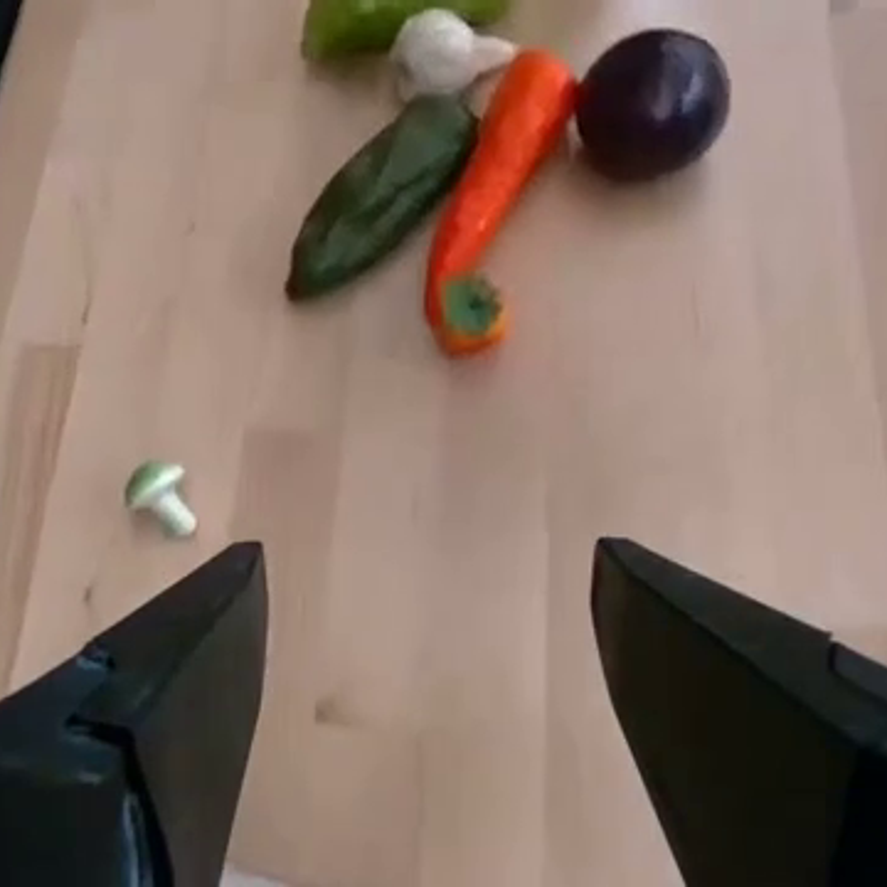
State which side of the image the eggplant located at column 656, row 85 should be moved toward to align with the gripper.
left
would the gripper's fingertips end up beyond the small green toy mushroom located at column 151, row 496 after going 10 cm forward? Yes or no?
no
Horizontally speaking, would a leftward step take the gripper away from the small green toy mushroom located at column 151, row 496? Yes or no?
no
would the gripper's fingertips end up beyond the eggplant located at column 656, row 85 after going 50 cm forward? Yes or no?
yes
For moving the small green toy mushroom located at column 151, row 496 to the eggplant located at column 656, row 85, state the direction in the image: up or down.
up
